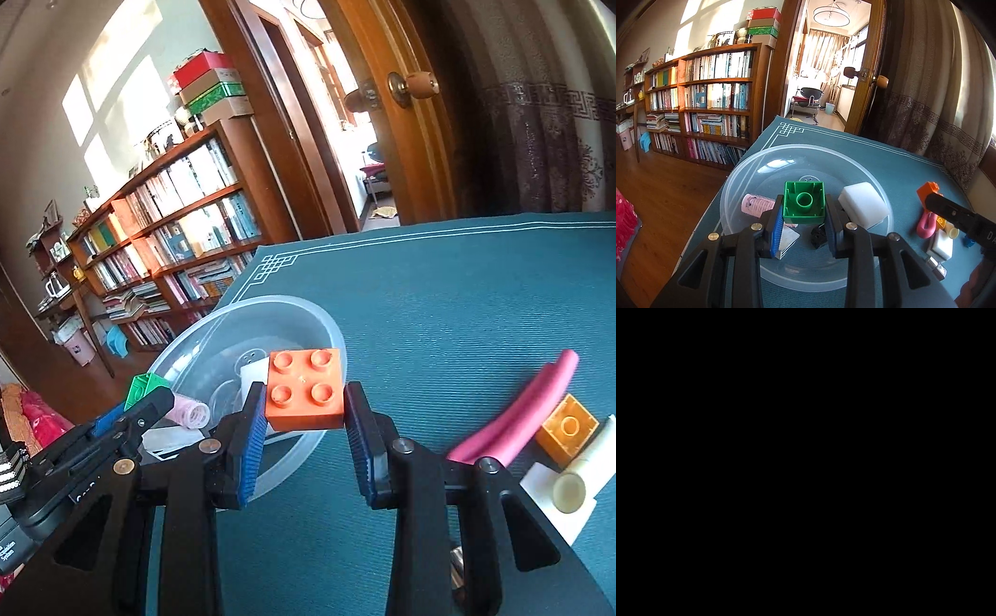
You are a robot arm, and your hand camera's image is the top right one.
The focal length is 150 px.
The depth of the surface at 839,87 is 3.634 metres.
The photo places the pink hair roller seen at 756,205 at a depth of 0.159 metres.
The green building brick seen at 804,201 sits 0.116 metres from the camera.
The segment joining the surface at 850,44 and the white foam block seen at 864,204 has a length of 4.335 metres.
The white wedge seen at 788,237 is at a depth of 0.139 metres.
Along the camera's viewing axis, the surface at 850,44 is 2.817 metres out.
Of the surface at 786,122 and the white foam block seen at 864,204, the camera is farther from the surface at 786,122.
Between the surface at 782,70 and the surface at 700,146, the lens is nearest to the surface at 782,70.
